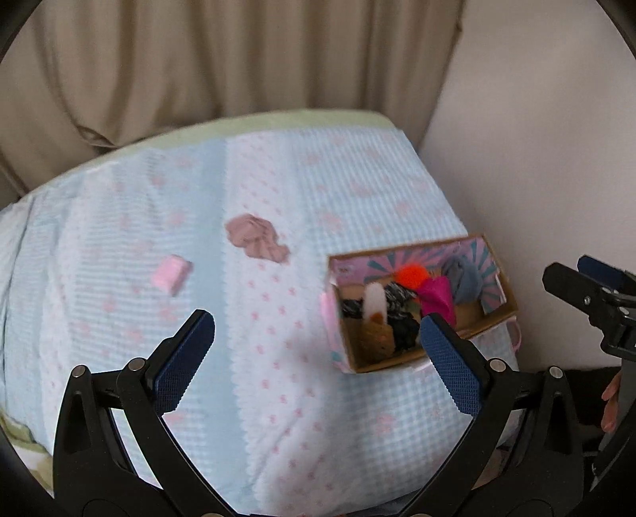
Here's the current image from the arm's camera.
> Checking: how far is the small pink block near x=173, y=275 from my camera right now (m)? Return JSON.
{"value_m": 0.422}
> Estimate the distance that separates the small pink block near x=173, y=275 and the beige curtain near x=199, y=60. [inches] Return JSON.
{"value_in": 24.2}
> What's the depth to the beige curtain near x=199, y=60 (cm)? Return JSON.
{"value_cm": 50.3}
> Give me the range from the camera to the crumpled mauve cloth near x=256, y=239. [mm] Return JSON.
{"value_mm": 469}
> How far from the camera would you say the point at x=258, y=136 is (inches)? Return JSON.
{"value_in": 24.1}
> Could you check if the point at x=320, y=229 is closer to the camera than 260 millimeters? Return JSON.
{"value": false}
